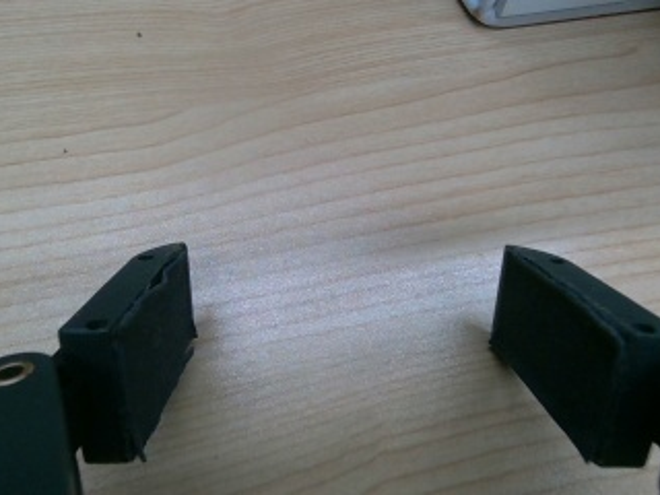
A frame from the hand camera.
Question: Is the spot at 623,364 nearer to the point the photo was taken from than the spot at 458,376? True or false?
Answer: true

Question: Measure how far the spot at 458,376 and the spot at 104,93 are from each other.
Answer: Best guess: 13.3 centimeters.

Question: am i right that the spot at 590,240 is further from camera than the spot at 244,401
True or false?
Answer: true

